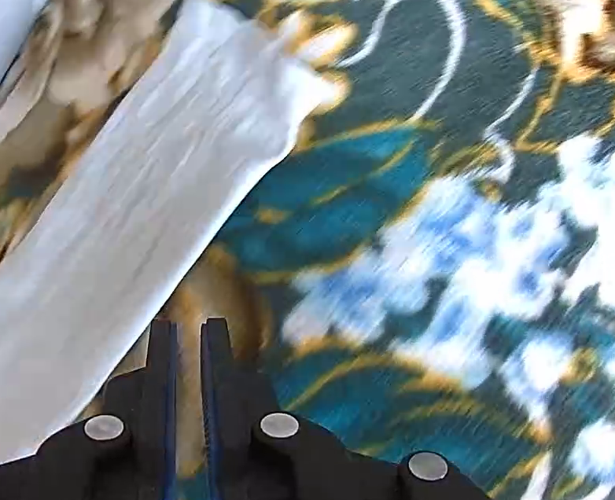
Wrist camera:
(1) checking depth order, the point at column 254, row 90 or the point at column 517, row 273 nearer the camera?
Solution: The point at column 517, row 273
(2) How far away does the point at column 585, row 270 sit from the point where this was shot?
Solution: Approximately 11.5 cm
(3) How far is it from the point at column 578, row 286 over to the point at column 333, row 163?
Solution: Approximately 8.6 cm
